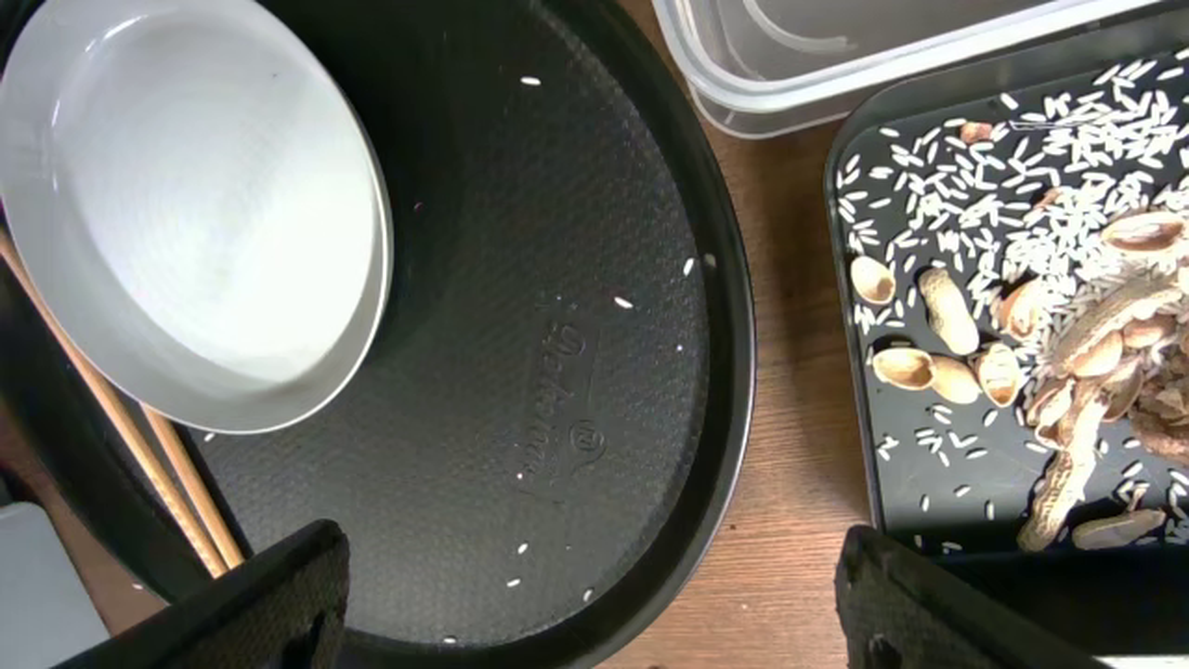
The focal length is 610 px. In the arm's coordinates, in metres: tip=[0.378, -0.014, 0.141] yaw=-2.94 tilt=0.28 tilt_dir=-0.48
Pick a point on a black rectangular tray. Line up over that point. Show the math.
Black rectangular tray: pixel (1050, 584)
Where the gripper would land: (672, 332)
Error right in the picture ≈ 0.140 m
Error up in the picture ≈ -0.084 m
Picture right, in the arm's axes = (cos(yaw), sin(yaw)) = (cos(-2.94), sin(-2.94)) = (-0.980, -0.200)
Picture up, in the arm's axes = (-sin(yaw), cos(yaw)) = (0.200, -0.980)
Move = error right · picture right + error up · picture up = 0.140 · (-0.980, -0.200) + (-0.084) · (0.200, -0.980) = (-0.154, 0.054) m
Goal = tip + move = (0.378, -0.014) + (-0.154, 0.054) = (0.224, 0.040) m
Length of the move = √((-0.154)² + 0.054²) = 0.163 m
Already lined up (within 0.02 m)? 0.163 ≥ 0.02, so no
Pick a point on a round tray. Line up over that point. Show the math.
Round tray: pixel (534, 424)
Where the gripper would land: (672, 332)
Error right in the picture ≈ -0.057 m
Error up in the picture ≈ -0.044 m
Picture right, in the arm's axes = (cos(yaw), sin(yaw)) = (cos(-2.94), sin(-2.94)) = (-0.980, -0.200)
Picture up, in the arm's axes = (-sin(yaw), cos(yaw)) = (0.200, -0.980)
Move = error right · picture right + error up · picture up = -0.057 · (-0.980, -0.200) + (-0.044) · (0.200, -0.980) = (0.047, 0.055) m
Goal = tip + move = (0.378, -0.014) + (0.047, 0.055) = (0.425, 0.041) m
Length of the move = √(0.047² + 0.055²) = 0.072 m
Already lined up (within 0.02 m)? 0.072 ≥ 0.02, so no
